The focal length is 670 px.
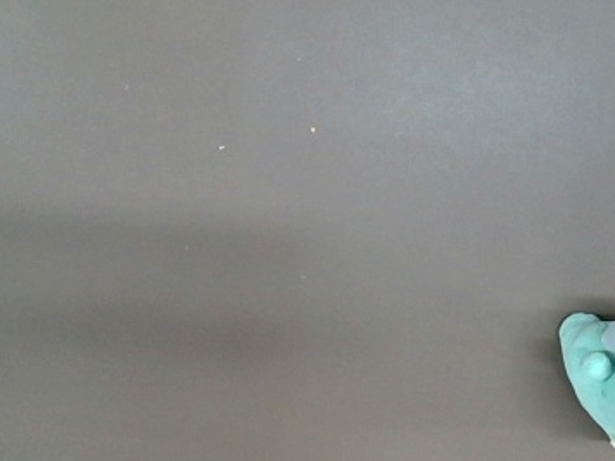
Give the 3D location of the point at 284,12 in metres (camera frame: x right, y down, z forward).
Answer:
(-0.020, -0.187, 0.589)

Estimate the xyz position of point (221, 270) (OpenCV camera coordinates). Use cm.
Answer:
(-7.9, 3.7, 62.2)

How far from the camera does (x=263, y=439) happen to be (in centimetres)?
64.1

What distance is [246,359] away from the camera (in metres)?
0.632

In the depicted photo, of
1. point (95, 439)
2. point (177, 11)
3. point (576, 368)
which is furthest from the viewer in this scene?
point (95, 439)

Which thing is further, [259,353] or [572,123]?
[259,353]

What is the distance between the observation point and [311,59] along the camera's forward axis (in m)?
0.592

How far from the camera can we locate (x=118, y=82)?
0.605 m

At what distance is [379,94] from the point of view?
59.3 cm

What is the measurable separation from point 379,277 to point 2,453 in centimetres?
41.2

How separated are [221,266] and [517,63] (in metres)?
0.319

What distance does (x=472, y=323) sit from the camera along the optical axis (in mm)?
614

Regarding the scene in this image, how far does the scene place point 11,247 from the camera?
2.072 feet

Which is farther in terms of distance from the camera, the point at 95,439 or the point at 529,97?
the point at 95,439

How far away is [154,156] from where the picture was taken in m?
0.612

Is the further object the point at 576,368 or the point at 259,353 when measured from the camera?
the point at 259,353

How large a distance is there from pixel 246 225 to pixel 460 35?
0.825ft

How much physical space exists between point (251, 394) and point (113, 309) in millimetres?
153

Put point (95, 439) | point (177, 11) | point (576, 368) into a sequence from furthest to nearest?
point (95, 439), point (177, 11), point (576, 368)

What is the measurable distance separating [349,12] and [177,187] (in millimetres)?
216

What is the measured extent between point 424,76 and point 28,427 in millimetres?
503

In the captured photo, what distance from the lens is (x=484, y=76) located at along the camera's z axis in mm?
585

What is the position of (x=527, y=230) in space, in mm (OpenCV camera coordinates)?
(200, 0, 600)
